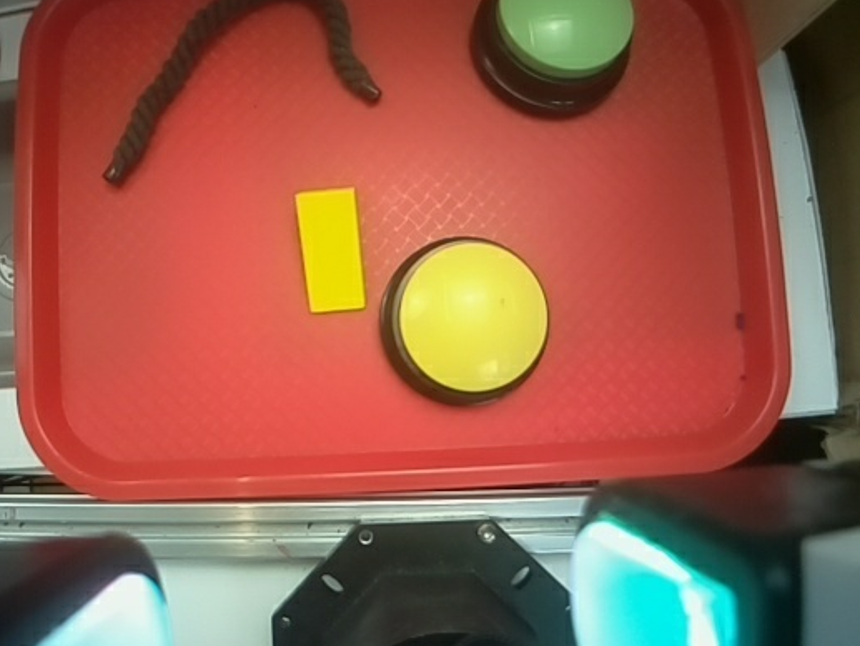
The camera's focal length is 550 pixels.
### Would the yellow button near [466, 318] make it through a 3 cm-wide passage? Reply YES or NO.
NO

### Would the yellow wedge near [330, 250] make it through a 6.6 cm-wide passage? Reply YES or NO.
YES

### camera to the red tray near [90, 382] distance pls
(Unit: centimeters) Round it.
29 cm

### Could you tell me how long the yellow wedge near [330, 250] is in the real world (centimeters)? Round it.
6 cm

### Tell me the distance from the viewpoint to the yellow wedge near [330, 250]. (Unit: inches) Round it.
11 in

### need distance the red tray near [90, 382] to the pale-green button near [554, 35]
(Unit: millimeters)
297 mm

